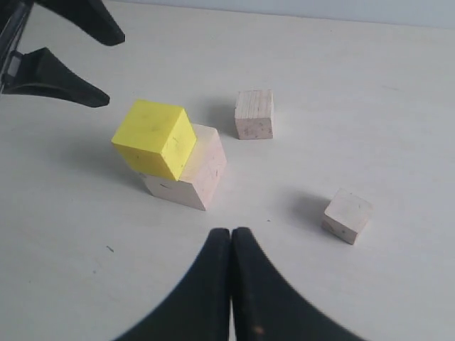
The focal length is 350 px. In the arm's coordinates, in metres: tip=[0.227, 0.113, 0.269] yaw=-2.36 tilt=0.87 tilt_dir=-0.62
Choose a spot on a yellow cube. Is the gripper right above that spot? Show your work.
Yellow cube: pixel (153, 138)
Where the gripper would land: (276, 319)
Error right in the picture ≈ -0.108 m
Error up in the picture ≈ 0.159 m
Picture right, in the arm's axes = (cos(yaw), sin(yaw)) = (cos(-2.36), sin(-2.36)) = (-0.710, -0.704)
Picture up, in the arm's axes = (-sin(yaw), cos(yaw)) = (0.704, -0.710)
Move = error right · picture right + error up · picture up = -0.108 · (-0.710, -0.704) + 0.159 · (0.704, -0.710) = (0.189, -0.037) m
Goal = tip + move = (0.227, 0.113) + (0.189, -0.037) = (0.416, 0.076) m
Length of the move = √(0.189² + (-0.037)²) = 0.193 m
Lined up (within 0.02 m)? 0.193 ≥ 0.02, so no
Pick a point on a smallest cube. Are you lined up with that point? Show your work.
Smallest cube: pixel (348, 212)
Where the gripper would land: (276, 319)
Error right in the picture ≈ 0.086 m
Error up in the picture ≈ 0.102 m
Picture right, in the arm's axes = (cos(yaw), sin(yaw)) = (cos(-2.36), sin(-2.36)) = (-0.710, -0.704)
Picture up, in the arm's axes = (-sin(yaw), cos(yaw)) = (0.704, -0.710)
Move = error right · picture right + error up · picture up = 0.086 · (-0.710, -0.704) + 0.102 · (0.704, -0.710) = (0.011, -0.133) m
Goal = tip + move = (0.227, 0.113) + (0.011, -0.133) = (0.238, -0.020) m
Length of the move = √(0.011² + (-0.133)²) = 0.133 m
Lined up (within 0.02 m)? 0.133 ≥ 0.02, so no
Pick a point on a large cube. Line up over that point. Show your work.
Large cube: pixel (193, 191)
Where the gripper would land: (276, 319)
Error right in the picture ≈ -0.086 m
Error up in the picture ≈ 0.133 m
Picture right, in the arm's axes = (cos(yaw), sin(yaw)) = (cos(-2.36), sin(-2.36)) = (-0.710, -0.704)
Picture up, in the arm's axes = (-sin(yaw), cos(yaw)) = (0.704, -0.710)
Move = error right · picture right + error up · picture up = -0.086 · (-0.710, -0.704) + 0.133 · (0.704, -0.710) = (0.155, -0.034) m
Goal = tip + move = (0.227, 0.113) + (0.155, -0.034) = (0.382, 0.079) m
Length of the move = √(0.155² + (-0.034)²) = 0.159 m
Lined up before the move (within 0.02 m)? 0.159 ≥ 0.02, so no
